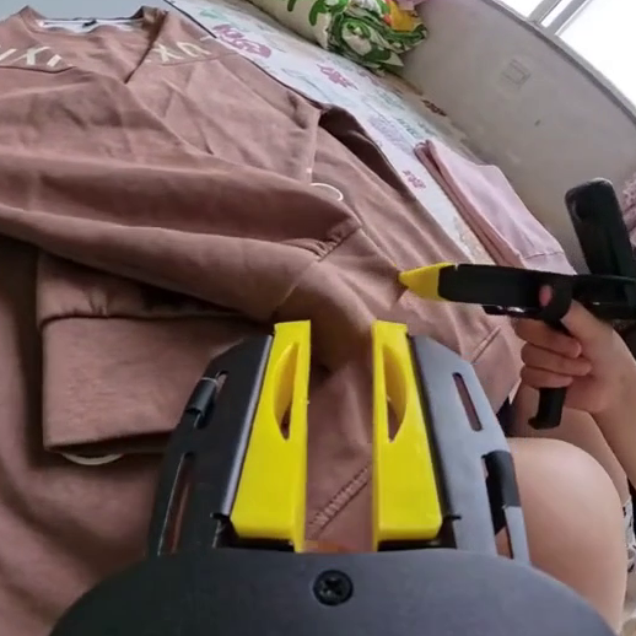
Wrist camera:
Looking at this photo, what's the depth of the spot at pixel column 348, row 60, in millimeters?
Its depth is about 1451 millimeters.
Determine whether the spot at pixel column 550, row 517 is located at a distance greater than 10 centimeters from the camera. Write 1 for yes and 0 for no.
1
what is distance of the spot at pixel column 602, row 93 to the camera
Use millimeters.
Around 1116 millimeters.
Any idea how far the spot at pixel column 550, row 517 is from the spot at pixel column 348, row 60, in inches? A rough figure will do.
Roughly 75 inches.
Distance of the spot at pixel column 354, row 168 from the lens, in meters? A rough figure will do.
Its depth is about 0.55 meters.
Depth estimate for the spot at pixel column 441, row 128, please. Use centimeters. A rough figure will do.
Roughly 146 centimeters.
